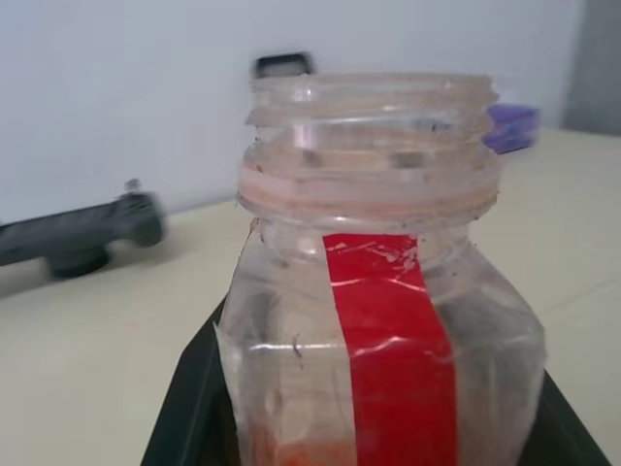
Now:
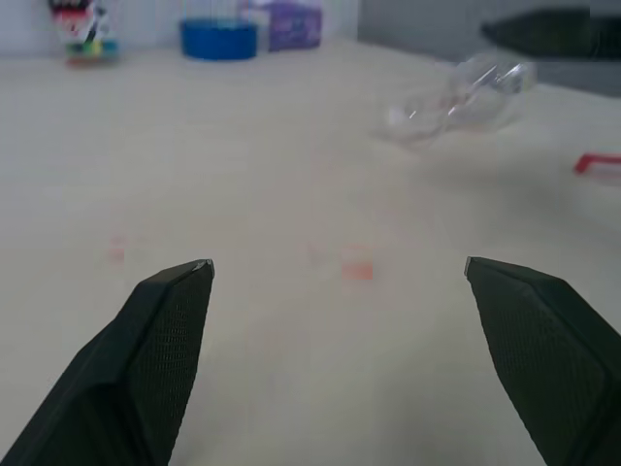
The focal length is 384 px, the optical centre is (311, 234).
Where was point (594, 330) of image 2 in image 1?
on the gripper
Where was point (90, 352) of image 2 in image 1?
on the gripper
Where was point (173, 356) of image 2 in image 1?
on the gripper
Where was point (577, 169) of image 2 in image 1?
out of view
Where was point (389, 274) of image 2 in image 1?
out of view
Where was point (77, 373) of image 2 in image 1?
on the gripper
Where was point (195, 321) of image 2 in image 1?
on the gripper
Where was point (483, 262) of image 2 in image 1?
on the gripper
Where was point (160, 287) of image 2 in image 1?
on the gripper
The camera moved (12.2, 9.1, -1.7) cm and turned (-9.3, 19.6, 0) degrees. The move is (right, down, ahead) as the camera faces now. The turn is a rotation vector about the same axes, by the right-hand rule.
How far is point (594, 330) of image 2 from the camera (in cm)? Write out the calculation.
Same point in image 1: it moves with the camera, so can't triangulate
Depth by eye ≈ 6.3 cm
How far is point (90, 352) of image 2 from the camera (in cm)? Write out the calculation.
Same point in image 1: it moves with the camera, so can't triangulate
Depth by eye ≈ 6.3 cm
